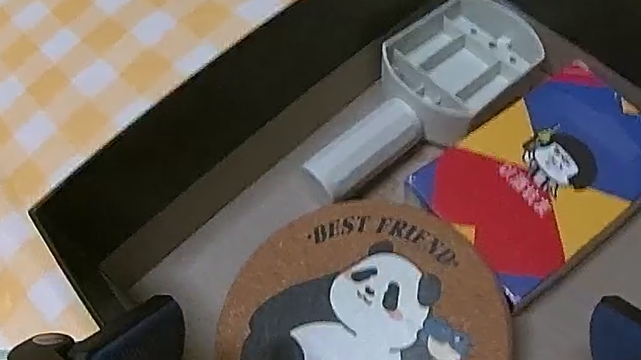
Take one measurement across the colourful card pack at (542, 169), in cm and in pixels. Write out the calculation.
True size ~ 5.9 cm
Endpoints: (495, 116), (603, 236)
Size in pixels = sqrt((603 - 495)**2 + (236 - 116)**2) = 161 px
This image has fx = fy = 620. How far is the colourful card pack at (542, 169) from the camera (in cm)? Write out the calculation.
Depth = focal length * true size / size in pixels = 620 * 5.9 / 161 = 22.7 cm
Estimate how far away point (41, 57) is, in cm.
28.7
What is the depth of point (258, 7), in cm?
29.1
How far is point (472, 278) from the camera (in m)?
0.18
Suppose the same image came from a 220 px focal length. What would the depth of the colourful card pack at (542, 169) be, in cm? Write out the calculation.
Depth = focal length * true size / size in pixels = 220 * 5.9 / 161 = 8.1 cm
